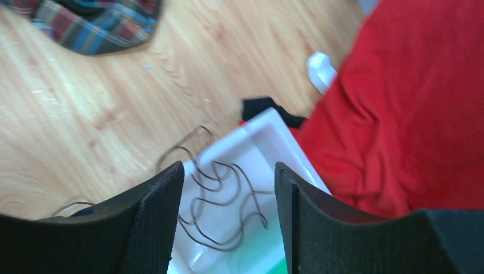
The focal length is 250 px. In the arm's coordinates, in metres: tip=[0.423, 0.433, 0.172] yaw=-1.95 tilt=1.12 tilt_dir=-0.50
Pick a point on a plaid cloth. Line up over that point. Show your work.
Plaid cloth: at (98, 27)
Spot straight below the gripper: (204, 180)
Offset right in the picture ≈ -0.128 m
Offset up in the picture ≈ 0.165 m
Picture right, in the arm's axes = (cos(yaw), sin(yaw)) = (cos(-1.95), sin(-1.95)) = (-0.370, -0.929)
Picture up, in the arm's axes = (-sin(yaw), cos(yaw)) = (0.929, -0.370)
Move = offset right × picture right + offset up × picture up = -0.128 × (-0.370, -0.929) + 0.165 × (0.929, -0.370) = (0.201, 0.058) m
Goal = tip + move = (0.423, 0.433) + (0.201, 0.058) = (0.624, 0.491) m
Distance to move = √(0.201² + 0.058²) = 0.209 m
Lined up already (within 0.02 m)? 0.209 ≥ 0.02, so no
